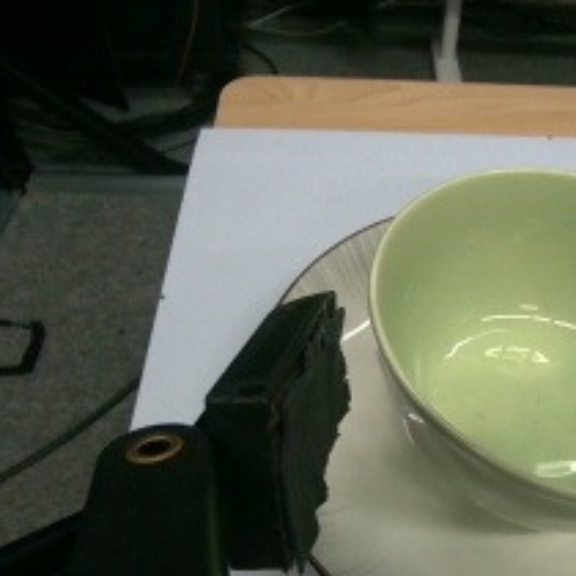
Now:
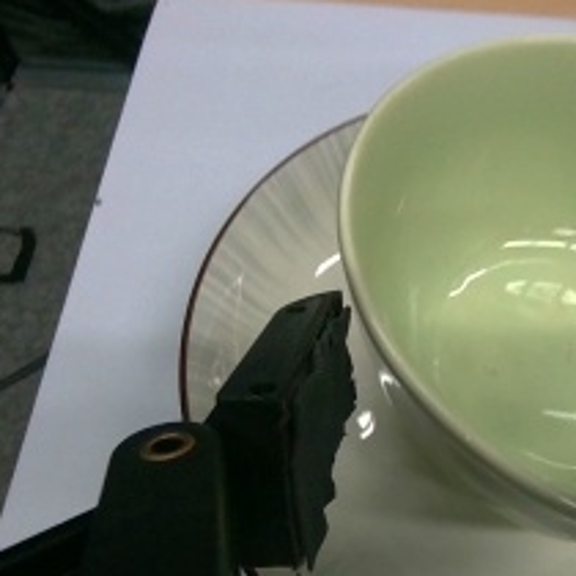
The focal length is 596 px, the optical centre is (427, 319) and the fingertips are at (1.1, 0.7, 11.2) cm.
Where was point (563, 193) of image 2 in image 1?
[529, 277]
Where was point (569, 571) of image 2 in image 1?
[548, 563]
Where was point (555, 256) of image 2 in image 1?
[523, 326]
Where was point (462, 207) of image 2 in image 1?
[454, 289]
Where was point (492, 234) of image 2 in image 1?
[475, 310]
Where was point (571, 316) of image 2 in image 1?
[539, 372]
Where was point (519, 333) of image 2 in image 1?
[499, 385]
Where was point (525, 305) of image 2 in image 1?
[502, 365]
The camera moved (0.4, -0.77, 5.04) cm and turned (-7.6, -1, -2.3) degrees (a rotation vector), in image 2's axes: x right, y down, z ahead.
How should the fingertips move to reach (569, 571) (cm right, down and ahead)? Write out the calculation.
Same point in image 1: (548, 563)
Lens distortion: small
With the camera's turn undone = (548, 563) rotated by (7.6, 1, 2.3) degrees = (545, 480)
Shift in y = 480 − 571 = -91 px
Pixels from centre = 480 − 319 = 161 px
Depth = (focal length × move down − pixels from centre × move ahead) ÷ shift = (596 × (-0.77) − 161 × 5.04) ÷ (-91) = (-458.92 − 811.44) ÷ (-91) = -1270.36 ÷ (-91) = 14.0 cm
Right of the camera = (x − centre x) × depth ÷ focal length = (569 − 427) × 14.0 ÷ 596 = 3.3 cm
Down from the camera = (y − centre y) × depth ÷ focal length = (571 − 319) × 14.0 ÷ 596 = 5.9 cm
Offset = (right, down, depth) − fingertips = (3.3, 5.9, 14.0) − (1.1, 0.7, 11.2) = (2.2, 5.2, 2.8) cm
Would the fingertips close on that exact spot? no
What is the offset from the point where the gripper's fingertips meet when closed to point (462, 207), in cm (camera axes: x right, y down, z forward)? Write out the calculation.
Same point in image 1: (454, 289)
Lens distortion: small
With the camera's turn undone = (454, 289) rotated by (7.6, 1, 2.3) degrees = (468, 210)
Shift in x = 468 − 462 = 6 px, too small to triangulate
Depth by eye ≈ 16.3 cm
Right of the camera = (x − centre x) × depth ÷ focal length = (462 − 427) × 16.3 ÷ 596 = 1.0 cm
Down from the camera = (y − centre y) × depth ÷ focal length = (207 − 319) × 16.3 ÷ 596 = -3.1 cm
Offset = (right, down, depth) − fingertips = (1.0, -3.1, 16.3) − (1.1, 0.7, 11.2) = (-0.1, -3.8, 5.1) cm
Would the fingertips close on that exact spot? no
